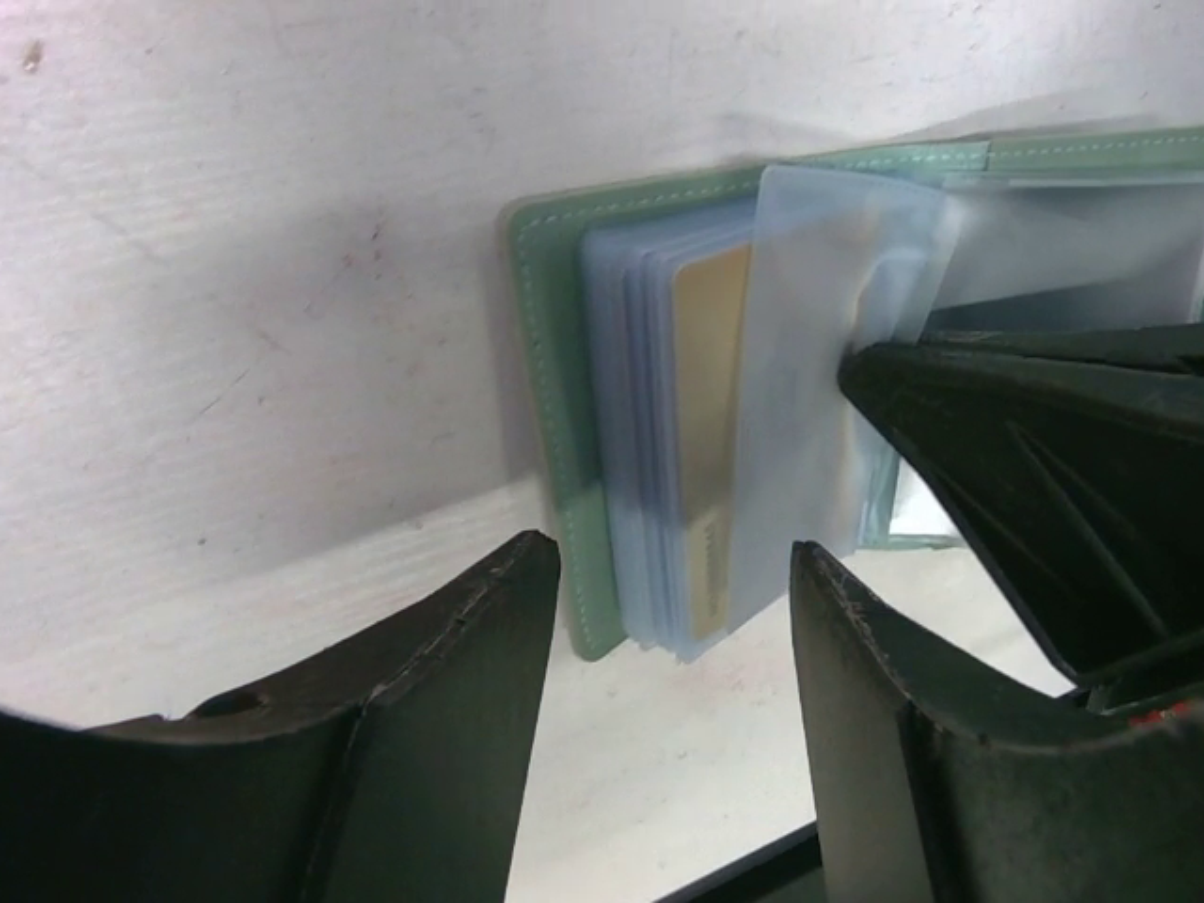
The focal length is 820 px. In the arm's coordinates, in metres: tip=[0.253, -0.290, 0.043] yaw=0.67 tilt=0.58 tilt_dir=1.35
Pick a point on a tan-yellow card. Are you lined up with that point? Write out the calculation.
Tan-yellow card: at (710, 281)
Where the gripper would land: (621, 491)
Gap right in the picture: about 0.013 m
Gap up in the picture: about 0.046 m
Picture right, in the arm's axes = (cos(yaw), sin(yaw)) = (cos(0.67), sin(0.67)) = (0.784, 0.621)
Picture up, in the arm's axes = (-sin(yaw), cos(yaw)) = (-0.621, 0.784)
Move = gap right * picture right + gap up * picture up = 0.013 * (0.784, 0.621) + 0.046 * (-0.621, 0.784) = (-0.018, 0.044) m
Target = tip + move = (0.253, -0.290) + (-0.018, 0.044) = (0.235, -0.246) m
Distance to move = sqrt((-0.018)^2 + 0.044^2) = 0.048 m
Lined up (within 0.02 m)? 0.048 >= 0.02, so no
